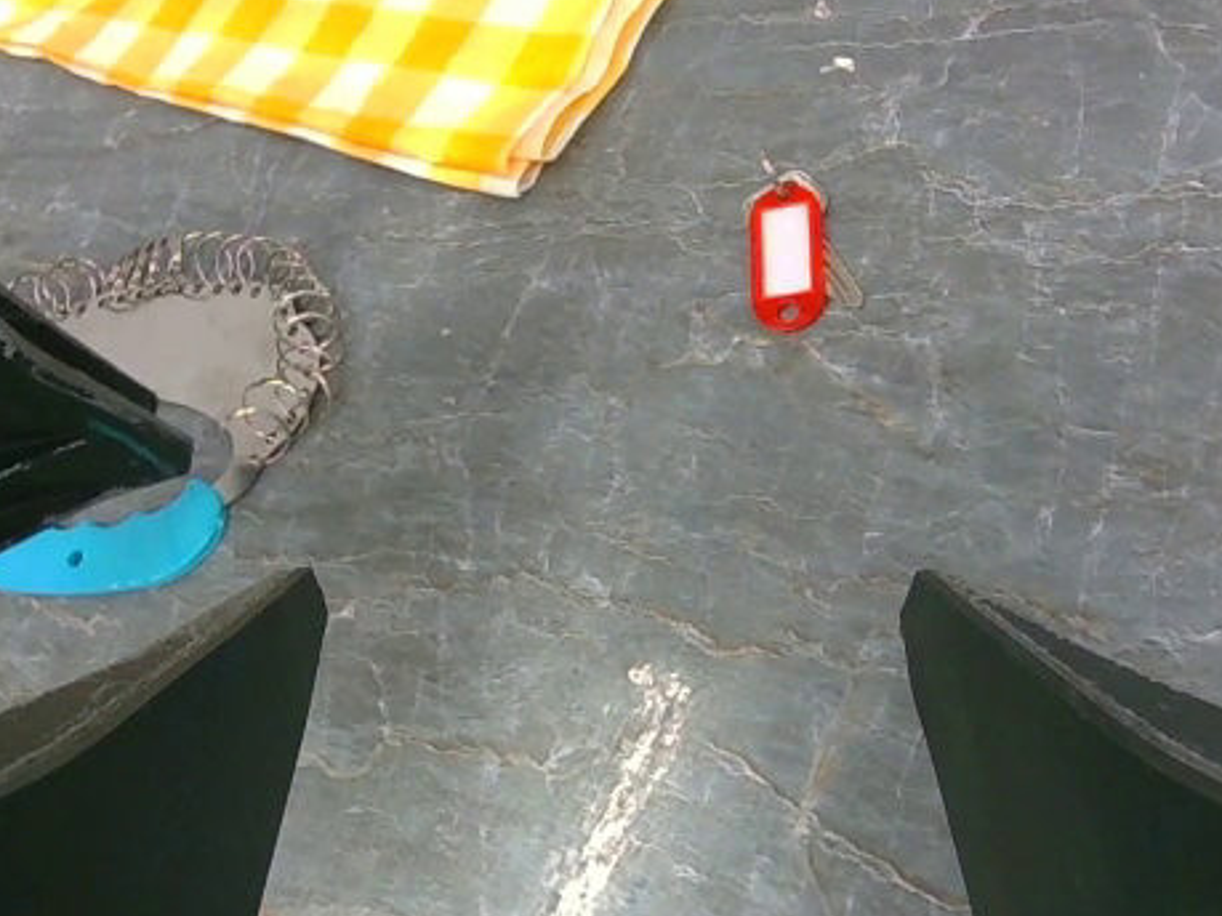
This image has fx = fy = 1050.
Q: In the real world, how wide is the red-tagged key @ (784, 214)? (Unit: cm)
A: 2.2 cm.
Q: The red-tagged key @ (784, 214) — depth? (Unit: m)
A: 0.314 m.
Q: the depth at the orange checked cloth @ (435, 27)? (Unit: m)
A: 0.397 m.
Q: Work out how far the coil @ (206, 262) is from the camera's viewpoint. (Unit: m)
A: 0.398 m.
